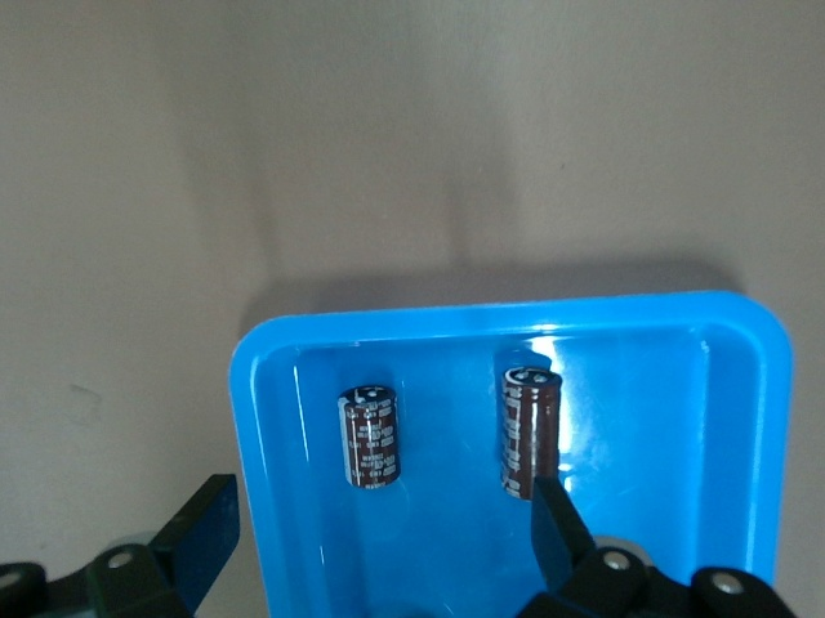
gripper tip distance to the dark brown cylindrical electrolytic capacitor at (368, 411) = 86 mm
